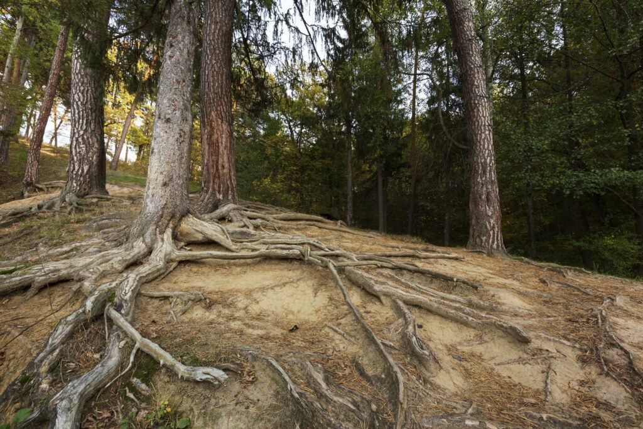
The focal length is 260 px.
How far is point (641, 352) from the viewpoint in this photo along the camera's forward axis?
2254 mm

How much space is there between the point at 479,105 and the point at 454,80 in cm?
774

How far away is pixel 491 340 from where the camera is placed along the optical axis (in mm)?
2553

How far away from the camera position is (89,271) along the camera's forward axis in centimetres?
316

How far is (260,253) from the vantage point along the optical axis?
4.09m

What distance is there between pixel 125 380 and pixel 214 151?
5357 mm

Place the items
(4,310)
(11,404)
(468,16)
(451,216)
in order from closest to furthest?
(11,404), (4,310), (468,16), (451,216)

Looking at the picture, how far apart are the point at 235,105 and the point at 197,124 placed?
30.6 ft

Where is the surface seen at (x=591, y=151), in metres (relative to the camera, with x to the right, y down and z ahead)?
(8.28, -1.94, 8.01)

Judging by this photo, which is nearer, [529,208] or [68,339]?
[68,339]

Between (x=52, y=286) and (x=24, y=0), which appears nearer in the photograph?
(x=52, y=286)

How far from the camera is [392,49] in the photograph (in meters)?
7.88

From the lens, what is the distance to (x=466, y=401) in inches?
74.3

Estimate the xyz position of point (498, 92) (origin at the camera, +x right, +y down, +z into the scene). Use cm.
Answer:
(864, -593, 1273)

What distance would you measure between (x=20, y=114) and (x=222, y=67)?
41.3ft

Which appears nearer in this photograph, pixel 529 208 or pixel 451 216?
pixel 529 208

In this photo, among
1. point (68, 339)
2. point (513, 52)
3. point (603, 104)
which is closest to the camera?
point (68, 339)

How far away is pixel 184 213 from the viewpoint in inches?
174

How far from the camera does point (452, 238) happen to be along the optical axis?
20.8 meters

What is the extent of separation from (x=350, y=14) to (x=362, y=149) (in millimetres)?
9131

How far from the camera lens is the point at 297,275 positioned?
375cm

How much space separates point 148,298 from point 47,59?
21045 millimetres

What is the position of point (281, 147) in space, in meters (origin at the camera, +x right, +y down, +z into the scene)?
(-2.54, -4.29, 16.69)
